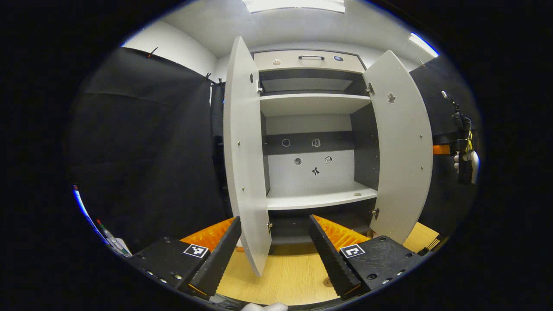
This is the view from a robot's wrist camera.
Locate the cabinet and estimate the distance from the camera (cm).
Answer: (309, 129), 71.0 centimetres
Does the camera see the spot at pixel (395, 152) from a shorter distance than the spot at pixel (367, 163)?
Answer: Yep
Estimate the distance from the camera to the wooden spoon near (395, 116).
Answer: No wooden spoon in view
